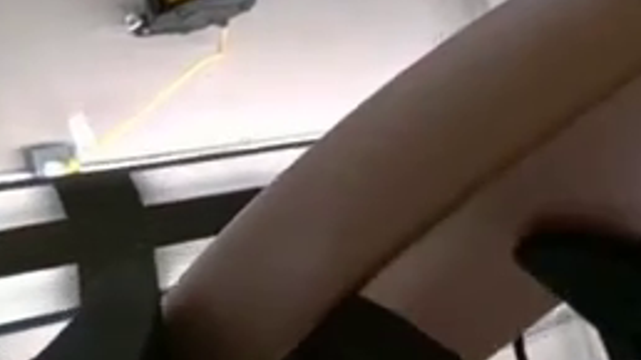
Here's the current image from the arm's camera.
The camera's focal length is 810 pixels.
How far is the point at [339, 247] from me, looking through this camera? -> 8.5 cm
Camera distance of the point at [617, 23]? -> 9.0 cm
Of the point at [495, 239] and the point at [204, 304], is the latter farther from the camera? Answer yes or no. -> no
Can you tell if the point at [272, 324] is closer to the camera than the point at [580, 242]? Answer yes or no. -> yes
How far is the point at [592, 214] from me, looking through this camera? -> 26.1 cm
